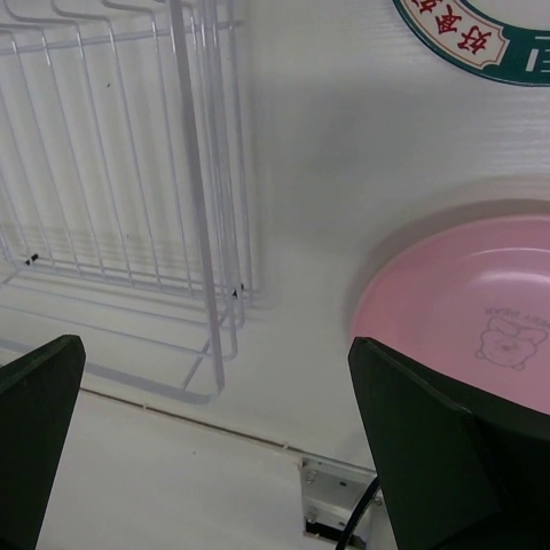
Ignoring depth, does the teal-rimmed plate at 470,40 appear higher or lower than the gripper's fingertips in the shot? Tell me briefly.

In the shot, the teal-rimmed plate at 470,40 appears higher than the gripper's fingertips.

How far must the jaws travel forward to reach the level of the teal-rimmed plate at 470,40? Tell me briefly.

Looks like 15.2 cm.

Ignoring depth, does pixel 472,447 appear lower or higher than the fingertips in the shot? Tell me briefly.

In the shot, pixel 472,447 appears lower than the fingertips.

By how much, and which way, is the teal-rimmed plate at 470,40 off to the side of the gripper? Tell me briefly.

Something like 12.8 cm to the right.

